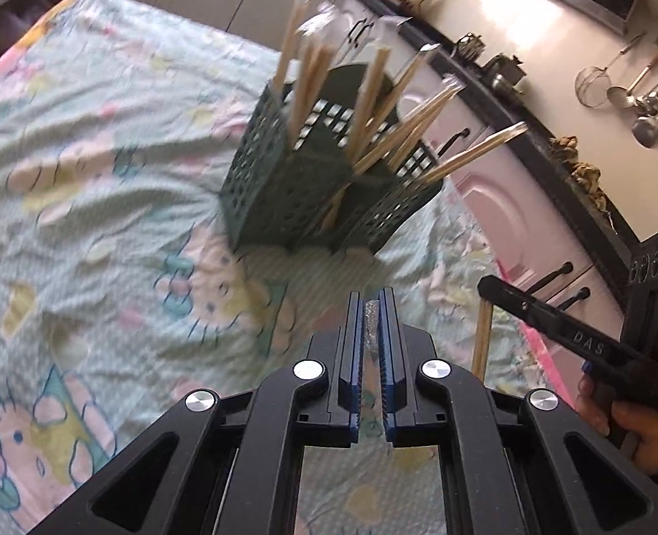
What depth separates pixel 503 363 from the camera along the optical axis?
0.39 metres

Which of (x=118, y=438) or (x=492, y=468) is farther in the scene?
(x=118, y=438)

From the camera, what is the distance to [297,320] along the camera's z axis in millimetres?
277

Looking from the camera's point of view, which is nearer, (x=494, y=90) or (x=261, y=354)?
(x=261, y=354)

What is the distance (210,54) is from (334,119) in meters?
0.32

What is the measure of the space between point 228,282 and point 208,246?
3.5 centimetres

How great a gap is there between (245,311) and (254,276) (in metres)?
0.04

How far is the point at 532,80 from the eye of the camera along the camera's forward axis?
1.06 m

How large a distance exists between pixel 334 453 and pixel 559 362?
0.50m

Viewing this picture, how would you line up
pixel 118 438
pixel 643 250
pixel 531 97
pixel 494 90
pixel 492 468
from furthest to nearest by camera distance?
pixel 531 97 → pixel 494 90 → pixel 643 250 → pixel 118 438 → pixel 492 468

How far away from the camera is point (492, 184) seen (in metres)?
0.66

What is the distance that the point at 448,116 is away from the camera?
765 mm

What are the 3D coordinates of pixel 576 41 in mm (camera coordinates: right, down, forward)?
(949, -851, 862)

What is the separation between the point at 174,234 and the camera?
256 mm

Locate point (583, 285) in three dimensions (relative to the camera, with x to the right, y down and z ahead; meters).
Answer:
(0.443, 0.047, 0.487)

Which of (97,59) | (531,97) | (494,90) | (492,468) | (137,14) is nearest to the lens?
(492,468)

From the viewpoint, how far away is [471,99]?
0.69 meters

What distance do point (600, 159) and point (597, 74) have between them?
0.32 meters

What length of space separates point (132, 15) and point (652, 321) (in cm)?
72.2

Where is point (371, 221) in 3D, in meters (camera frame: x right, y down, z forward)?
(0.042, -0.045, 0.335)

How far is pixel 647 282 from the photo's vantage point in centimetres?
16.1

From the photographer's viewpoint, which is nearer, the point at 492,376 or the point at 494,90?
the point at 492,376

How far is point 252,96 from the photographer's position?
0.43m
